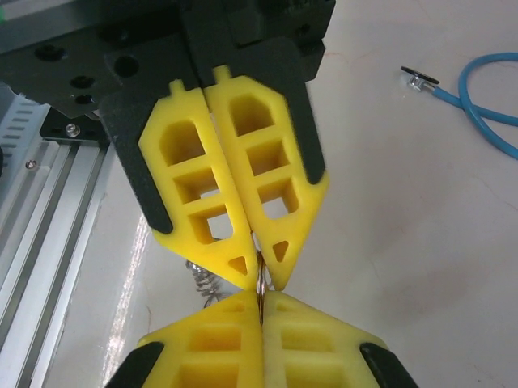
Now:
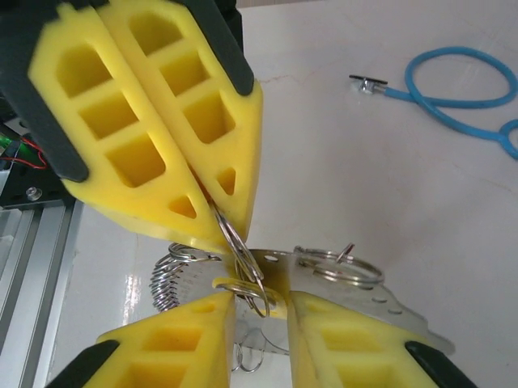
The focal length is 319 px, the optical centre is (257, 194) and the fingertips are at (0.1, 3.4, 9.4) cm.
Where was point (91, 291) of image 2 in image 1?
[114, 233]
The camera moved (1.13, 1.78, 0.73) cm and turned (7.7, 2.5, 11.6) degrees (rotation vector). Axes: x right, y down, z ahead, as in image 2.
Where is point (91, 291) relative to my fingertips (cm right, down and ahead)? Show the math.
Match in image 1: (114, 233)
Lens distortion: small
Corrected for the turn = (114, 233) rotated by (-7.7, -2.5, -11.6) degrees = (108, 310)
Shift in y = 310 - 291 = 19 px
Pixels from centre = 310 - 194 = 116 px
Depth = (focal length * move down - pixels from centre * move ahead) / shift = (319 * 1.78 - 116 * 0.73) / 19 = (567.82 - 84.68) / 19 = 483.14 / 19 = 25.4 cm
Right of the camera = (x - centre x) * depth / focal length = (91 - 257) * 25.4 / 319 = -13.2 cm
Down from the camera = (y - centre y) * depth / focal length = (291 - 194) * 25.4 / 319 = 7.7 cm
From the fingertips = (right, down, depth) - fingertips = (-13.2, 7.7, 25.4) - (0.1, 3.4, 9.4) = (-13.3, 4.3, 16.0) cm
If I closed now, would that point be between the fingertips? no
